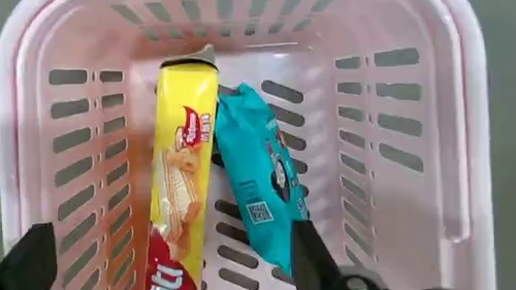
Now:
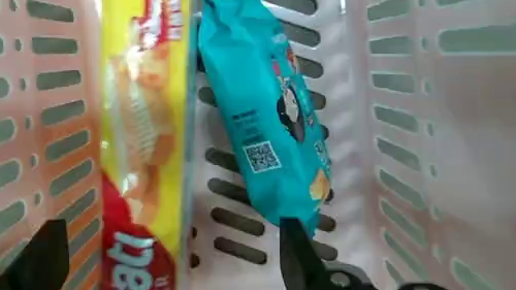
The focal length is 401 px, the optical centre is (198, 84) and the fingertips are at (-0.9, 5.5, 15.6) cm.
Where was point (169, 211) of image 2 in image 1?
[195, 253]
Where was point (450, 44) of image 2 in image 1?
[384, 153]
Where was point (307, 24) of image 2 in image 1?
[294, 110]
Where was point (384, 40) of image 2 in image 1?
[348, 133]
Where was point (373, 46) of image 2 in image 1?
[341, 134]
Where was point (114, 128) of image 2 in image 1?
[161, 196]
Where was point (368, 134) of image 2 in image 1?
[338, 195]
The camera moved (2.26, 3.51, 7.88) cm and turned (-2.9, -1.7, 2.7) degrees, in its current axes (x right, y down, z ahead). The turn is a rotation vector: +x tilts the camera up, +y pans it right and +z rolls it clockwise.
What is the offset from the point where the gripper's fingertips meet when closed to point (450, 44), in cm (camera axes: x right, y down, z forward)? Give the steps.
Same point in image 1: (384, 153)
Lens distortion: small
With the camera's turn undone = (384, 153) rotated by (2.9, 1.7, -2.7) degrees = (400, 124)
Shift in y = 124 − 44 = 80 px
Pixels from centre = 124 − 84 = 40 px
Depth = (focal length × move down − pixels from centre × move ahead) / shift = (401 × 3.51 − 40 × 7.88) / 80 = (1407.51 − 315.2) / 80 = 1092.31 / 80 = 13.7 cm
Right of the camera = (x − centre x) × depth / focal length = (450 − 198) × 13.7 / 401 = 8.6 cm
Down from the camera = (y − centre y) × depth / focal length = (44 − 84) × 13.7 / 401 = -1.4 cm
From the fingertips = (right, down, depth) − fingertips = (8.6, -1.4, 13.7) − (-0.9, 5.5, 15.6) = (9.5, -6.9, -1.9) cm
Between the fingers? no
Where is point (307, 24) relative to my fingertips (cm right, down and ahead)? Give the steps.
Same point in image 1: (294, 110)
Lens distortion: small
With the camera's turn undone = (294, 110) rotated by (2.9, 1.7, -2.7) degrees = (307, 85)
Shift in y = 85 − 24 = 61 px
Pixels from centre = 85 − 84 = 1 px
Depth = (focal length × move down − pixels from centre × move ahead) / shift = (401 × 3.51 − 1 × 7.88) / 61 = (1407.51 − 7.88) / 61 = 1399.63 / 61 = 22.9 cm
Right of the camera = (x − centre x) × depth / focal length = (307 − 198) × 22.9 / 401 = 6.2 cm
Down from the camera = (y − centre y) × depth / focal length = (24 − 84) × 22.9 / 401 = -3.4 cm
From the fingertips = (right, down, depth) − fingertips = (6.2, -3.4, 22.9) − (-0.9, 5.5, 15.6) = (7.1, -8.9, 7.3) cm
Between the fingers? no
